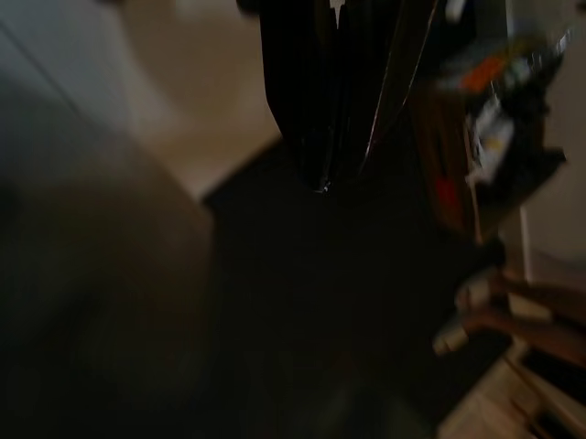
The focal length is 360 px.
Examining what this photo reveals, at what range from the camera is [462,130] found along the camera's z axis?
798 millimetres

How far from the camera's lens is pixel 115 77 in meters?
0.612

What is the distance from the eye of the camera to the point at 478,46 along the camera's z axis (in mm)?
861

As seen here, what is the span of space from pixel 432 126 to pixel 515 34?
0.281 meters

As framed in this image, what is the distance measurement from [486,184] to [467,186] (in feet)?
0.313

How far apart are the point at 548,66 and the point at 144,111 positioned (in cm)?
85.3

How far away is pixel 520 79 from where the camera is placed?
0.779 meters

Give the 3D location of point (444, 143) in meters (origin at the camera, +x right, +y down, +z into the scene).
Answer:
(0.362, -0.198, 0.865)

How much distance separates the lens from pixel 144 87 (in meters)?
0.637

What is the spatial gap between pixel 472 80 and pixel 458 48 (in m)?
0.168

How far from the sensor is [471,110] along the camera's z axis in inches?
30.13

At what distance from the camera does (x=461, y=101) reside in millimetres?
763

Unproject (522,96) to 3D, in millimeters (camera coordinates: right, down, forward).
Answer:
(527, -298, 826)

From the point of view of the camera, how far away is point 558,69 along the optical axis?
0.820 m

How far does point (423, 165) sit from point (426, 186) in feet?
0.253

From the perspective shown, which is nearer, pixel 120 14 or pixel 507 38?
pixel 120 14

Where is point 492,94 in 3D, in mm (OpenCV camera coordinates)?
(426, -282, 770)

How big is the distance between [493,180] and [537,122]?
0.169 meters

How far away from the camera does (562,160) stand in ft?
3.237
